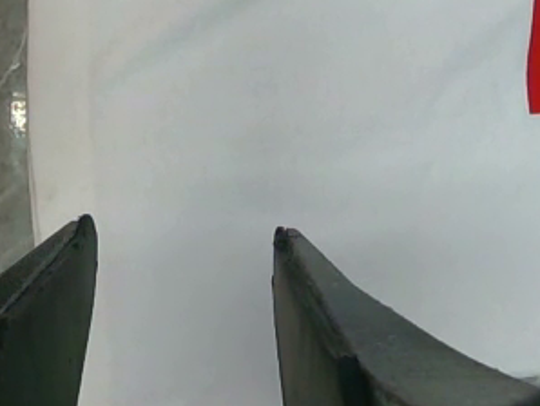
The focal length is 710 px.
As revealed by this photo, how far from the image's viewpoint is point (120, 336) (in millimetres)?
294

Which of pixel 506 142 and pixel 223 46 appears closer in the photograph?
pixel 223 46

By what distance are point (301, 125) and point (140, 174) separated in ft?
0.236

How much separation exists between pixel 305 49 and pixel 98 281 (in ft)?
0.431

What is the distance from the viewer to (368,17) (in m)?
0.308

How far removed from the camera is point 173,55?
0.963 feet

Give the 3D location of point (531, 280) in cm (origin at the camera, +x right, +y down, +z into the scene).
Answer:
(11.6, 3.4, 32.7)

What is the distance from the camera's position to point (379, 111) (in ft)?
1.022

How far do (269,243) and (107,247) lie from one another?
6.8cm

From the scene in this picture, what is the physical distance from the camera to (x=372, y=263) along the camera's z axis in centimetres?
31.4

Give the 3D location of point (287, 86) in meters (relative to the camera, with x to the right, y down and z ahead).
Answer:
(0.007, -0.050, 0.303)

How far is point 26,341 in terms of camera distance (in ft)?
0.312

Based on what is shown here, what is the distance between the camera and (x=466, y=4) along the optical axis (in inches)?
12.46

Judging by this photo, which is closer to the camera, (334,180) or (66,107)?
(66,107)

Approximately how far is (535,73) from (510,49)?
1.6 cm

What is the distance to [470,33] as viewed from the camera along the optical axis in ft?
1.041

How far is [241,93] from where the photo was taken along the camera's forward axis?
30.0 cm

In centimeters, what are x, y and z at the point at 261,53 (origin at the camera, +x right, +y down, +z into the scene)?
(-0.4, -6.4, 30.1)

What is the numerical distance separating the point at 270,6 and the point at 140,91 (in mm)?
67

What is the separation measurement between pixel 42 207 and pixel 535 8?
0.233 metres
